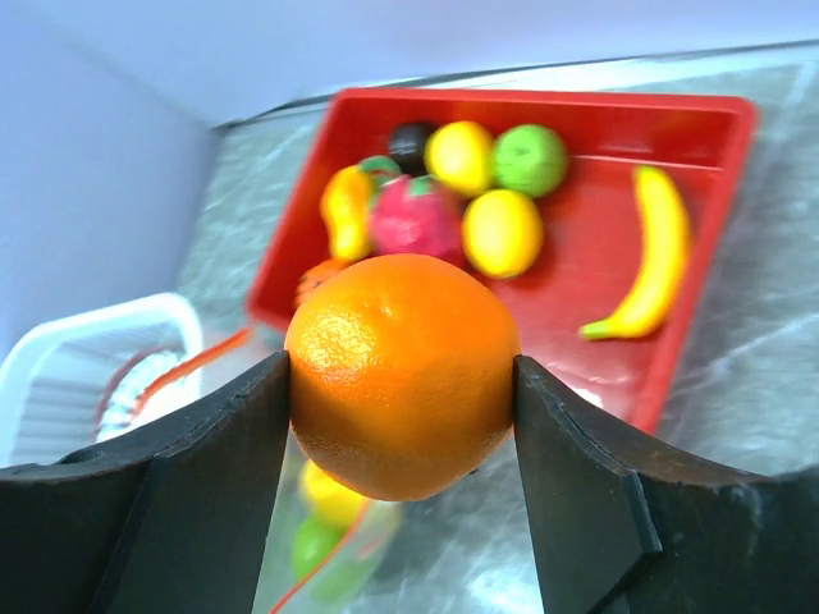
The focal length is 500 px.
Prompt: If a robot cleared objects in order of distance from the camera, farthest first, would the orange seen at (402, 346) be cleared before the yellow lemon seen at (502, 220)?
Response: No

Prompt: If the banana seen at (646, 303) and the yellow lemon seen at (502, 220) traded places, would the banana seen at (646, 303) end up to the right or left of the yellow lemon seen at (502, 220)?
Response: Left

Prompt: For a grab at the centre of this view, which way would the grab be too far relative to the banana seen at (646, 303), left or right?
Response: Left

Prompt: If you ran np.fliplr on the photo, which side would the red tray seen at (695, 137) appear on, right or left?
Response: Left

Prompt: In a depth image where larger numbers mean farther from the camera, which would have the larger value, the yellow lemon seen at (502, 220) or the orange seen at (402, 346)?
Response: The yellow lemon

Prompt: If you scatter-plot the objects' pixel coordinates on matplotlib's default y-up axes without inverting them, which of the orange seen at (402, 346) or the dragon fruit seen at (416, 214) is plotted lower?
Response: The dragon fruit

